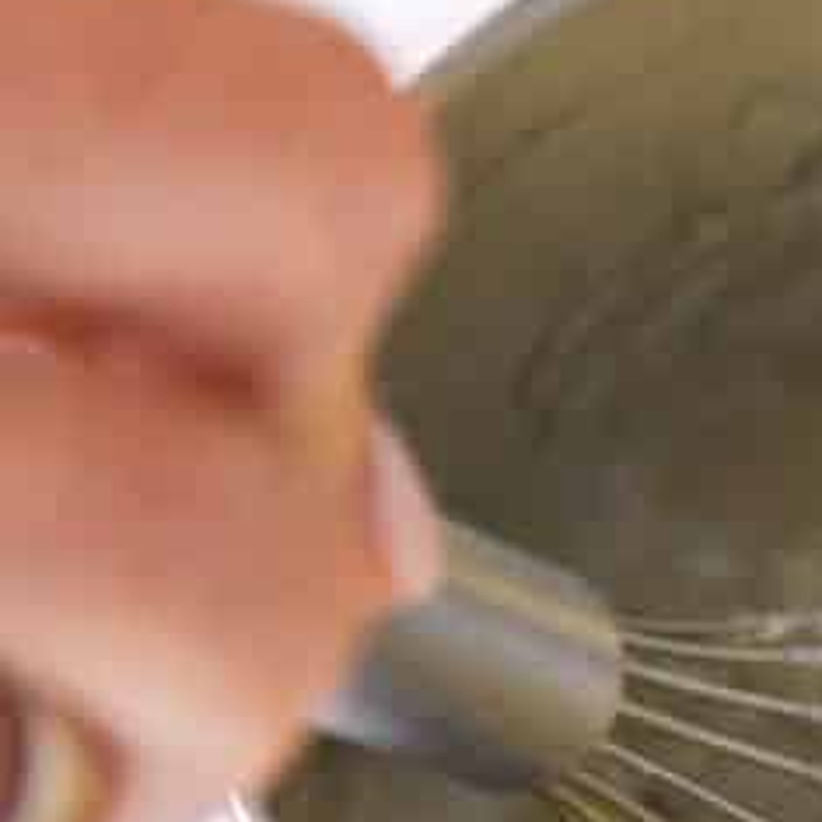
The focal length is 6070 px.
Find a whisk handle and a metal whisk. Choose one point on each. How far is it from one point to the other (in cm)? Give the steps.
Whisk handle: at (487, 673), depth ~ 46.6 cm
Metal whisk: at (718, 746), depth ~ 50.0 cm
Difference across the image ~ 1.6 cm
Depth difference = 50.0 - 46.6 = 3.4 cm
Total distance = sqrt(difference across the image**2 + depth difference**2) = sqrt(1.6**2 + 3.4**2) = 3.8 cm
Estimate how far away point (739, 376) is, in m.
0.609
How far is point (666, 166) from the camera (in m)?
0.572
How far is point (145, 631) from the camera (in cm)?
37.7
